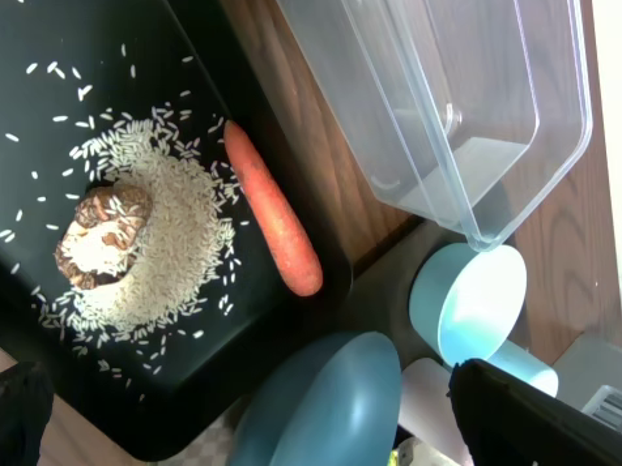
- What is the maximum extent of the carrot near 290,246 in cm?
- 13.0 cm or so.
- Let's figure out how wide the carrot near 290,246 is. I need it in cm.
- My estimate is 2.2 cm.
